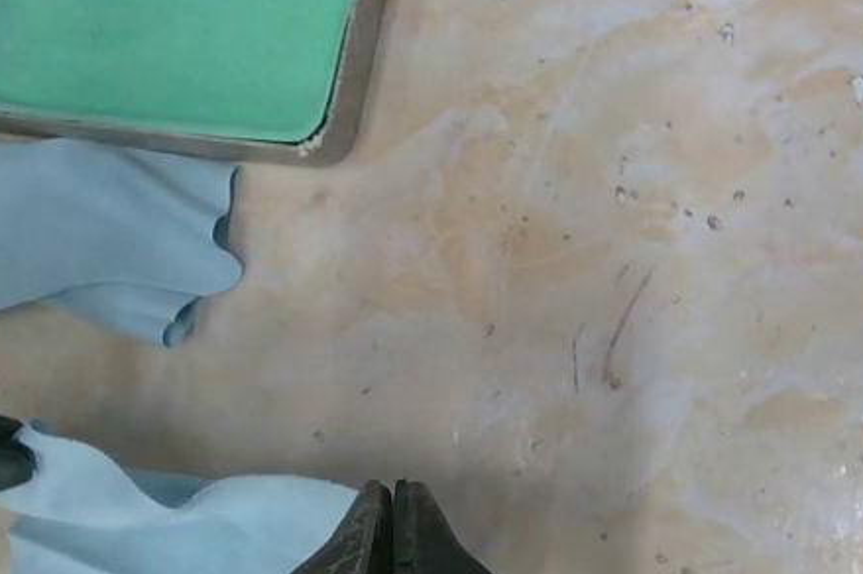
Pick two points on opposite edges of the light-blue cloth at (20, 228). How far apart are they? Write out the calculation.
Physical span ~ 4.8 cm
Endpoints: (14, 305), (27, 142)
Apparent span = sqrt((27 - 14)**2 + (305 - 142)**2) = 164 px
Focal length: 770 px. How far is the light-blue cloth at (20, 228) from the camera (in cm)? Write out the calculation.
Depth = focal length * physical span / apparent span = 770 * 4.8 / 164 = 22.5 cm
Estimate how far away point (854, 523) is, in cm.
15.5
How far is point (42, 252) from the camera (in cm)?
21.1
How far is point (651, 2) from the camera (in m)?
0.175
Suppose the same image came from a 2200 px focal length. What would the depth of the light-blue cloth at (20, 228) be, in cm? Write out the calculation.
Depth = focal length * physical span / apparent span = 2200 * 4.8 / 164 = 64.4 cm
